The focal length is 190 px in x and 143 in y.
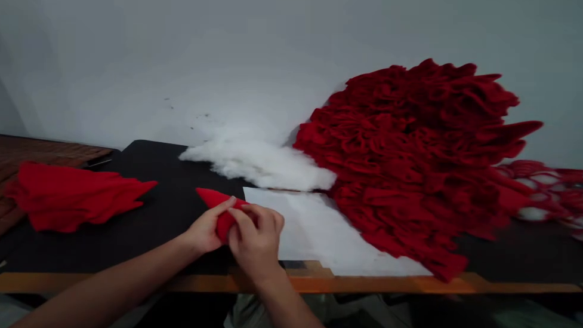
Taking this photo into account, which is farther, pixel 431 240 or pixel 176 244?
pixel 431 240

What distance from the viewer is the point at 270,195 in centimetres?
55.2

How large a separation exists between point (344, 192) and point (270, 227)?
372 mm

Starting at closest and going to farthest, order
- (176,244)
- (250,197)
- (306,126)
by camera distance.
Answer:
1. (176,244)
2. (250,197)
3. (306,126)

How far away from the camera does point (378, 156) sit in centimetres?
52.3

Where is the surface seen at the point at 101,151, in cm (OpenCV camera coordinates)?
(-54.0, -5.4, 40.7)

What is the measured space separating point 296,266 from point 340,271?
8.8 centimetres

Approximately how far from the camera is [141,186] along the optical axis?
1.035 ft

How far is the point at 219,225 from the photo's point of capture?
0.884ft

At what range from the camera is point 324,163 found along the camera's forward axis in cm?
62.1

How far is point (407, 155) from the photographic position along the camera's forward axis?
51.4 cm

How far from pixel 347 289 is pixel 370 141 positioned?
404 mm

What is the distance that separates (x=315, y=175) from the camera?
0.57m

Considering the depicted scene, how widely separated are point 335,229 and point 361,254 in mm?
80

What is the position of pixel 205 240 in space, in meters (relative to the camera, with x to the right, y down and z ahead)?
(-0.124, 0.153, 0.250)

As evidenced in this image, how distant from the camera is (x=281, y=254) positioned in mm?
372

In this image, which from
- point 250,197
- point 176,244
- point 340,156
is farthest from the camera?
point 340,156

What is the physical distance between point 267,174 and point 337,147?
21.6cm

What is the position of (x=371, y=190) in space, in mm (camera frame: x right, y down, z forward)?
(181, 88, 547)

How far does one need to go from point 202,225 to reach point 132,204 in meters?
0.18

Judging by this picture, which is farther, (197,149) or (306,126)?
(306,126)

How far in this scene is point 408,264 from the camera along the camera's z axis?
51.0 cm

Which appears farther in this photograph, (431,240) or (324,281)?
(431,240)
